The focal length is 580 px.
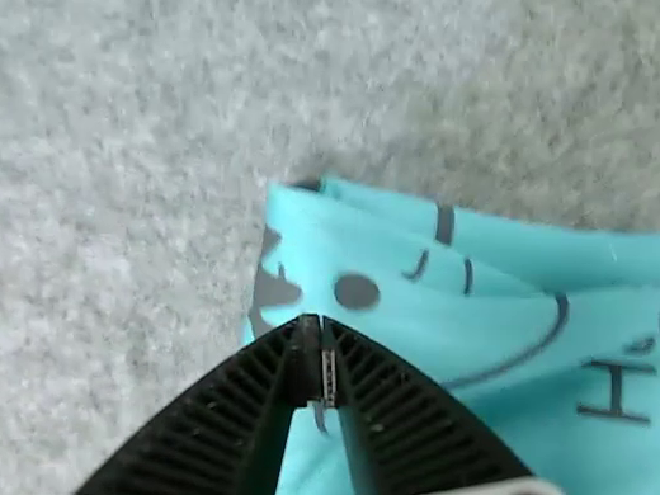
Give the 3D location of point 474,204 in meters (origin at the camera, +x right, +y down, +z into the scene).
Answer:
(0.038, -0.011, 0.151)

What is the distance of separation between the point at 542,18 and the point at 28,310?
15.2 cm

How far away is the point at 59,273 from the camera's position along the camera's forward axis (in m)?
0.15

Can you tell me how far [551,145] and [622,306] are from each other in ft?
0.14

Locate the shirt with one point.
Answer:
(523, 358)

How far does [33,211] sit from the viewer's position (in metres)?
0.15

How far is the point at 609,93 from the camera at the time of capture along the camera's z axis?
0.474 ft

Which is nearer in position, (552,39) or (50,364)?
(552,39)

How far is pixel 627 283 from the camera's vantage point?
146mm

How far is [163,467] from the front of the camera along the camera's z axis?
0.282 ft

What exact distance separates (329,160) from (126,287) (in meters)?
0.06

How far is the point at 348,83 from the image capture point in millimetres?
142

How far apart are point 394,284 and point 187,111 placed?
6.6cm

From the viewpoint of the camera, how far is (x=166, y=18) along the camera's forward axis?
0.14 meters

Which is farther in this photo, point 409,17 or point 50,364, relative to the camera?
point 50,364

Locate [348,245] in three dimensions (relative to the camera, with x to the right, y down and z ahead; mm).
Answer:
(4, 0, 137)

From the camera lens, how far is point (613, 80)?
14.3 cm
